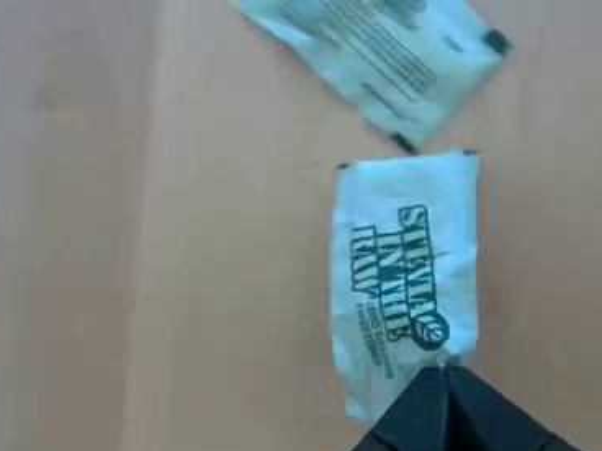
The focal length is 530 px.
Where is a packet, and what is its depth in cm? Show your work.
Pixel: (401, 278)
Endpoints: (329, 286), (476, 288)
Size in pixels = sqrt((476 - 329)^2 + (288 - 286)^2) = 147 px
True size: about 3.3 cm
Depth = focal length * true size / size in pixels = 530 * 3.3 / 147 = 11.9 cm
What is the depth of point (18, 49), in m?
0.138
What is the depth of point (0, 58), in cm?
13.8
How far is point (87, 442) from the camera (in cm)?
14.0
